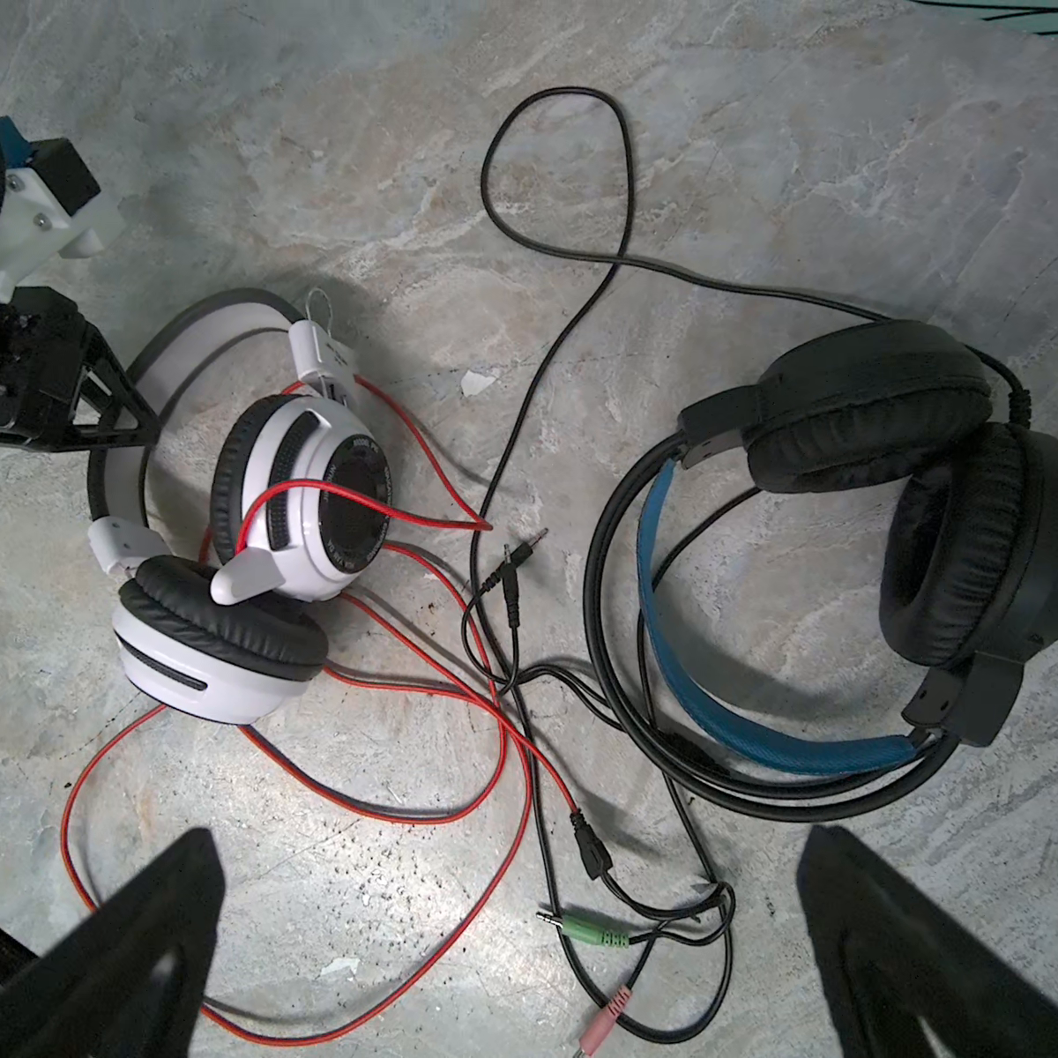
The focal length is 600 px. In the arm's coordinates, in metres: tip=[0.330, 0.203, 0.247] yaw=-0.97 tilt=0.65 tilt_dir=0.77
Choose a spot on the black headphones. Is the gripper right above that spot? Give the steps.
Black headphones: at (866, 409)
Spot straight below the gripper: (560, 696)
Offset right in the image ≈ 0.127 m
Offset up in the image ≈ 0.115 m
Image right, in the arm's axes = (cos(yaw), sin(yaw)) = (cos(-0.97), sin(-0.97)) = (0.565, -0.825)
Image up, in the arm's axes = (-sin(yaw), cos(yaw)) = (0.825, 0.565)
Move = offset right × image right + offset up × image up = 0.127 × (0.565, -0.825) + 0.115 × (0.825, 0.565) = (0.167, -0.040) m
Goal = tip + move = (0.330, 0.203) + (0.167, -0.040) = (0.497, 0.163) m
Distance to move = √(0.167² + (-0.040)²) = 0.172 m
Lined up (within 0.02 m)? 0.172 ≥ 0.02, so no
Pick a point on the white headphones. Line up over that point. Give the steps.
White headphones: at (219, 637)
Spot straight below the gripper: (560, 696)
Offset right in the image ≈ -0.155 m
Offset up in the image ≈ 0.031 m
Image right, in the arm's axes = (cos(yaw), sin(yaw)) = (cos(-0.97), sin(-0.97)) = (0.565, -0.825)
Image up, in the arm's axes = (-sin(yaw), cos(yaw)) = (0.825, 0.565)
Move = offset right × image right + offset up × image up = -0.155 × (0.565, -0.825) + 0.031 × (0.825, 0.565) = (-0.062, 0.145) m
Goal = tip + move = (0.330, 0.203) + (-0.062, 0.145) = (0.268, 0.348) m
Distance to move = √((-0.062)² + 0.145²) = 0.158 m
Lined up to begin with (within 0.02 m)? 0.158 ≥ 0.02, so no
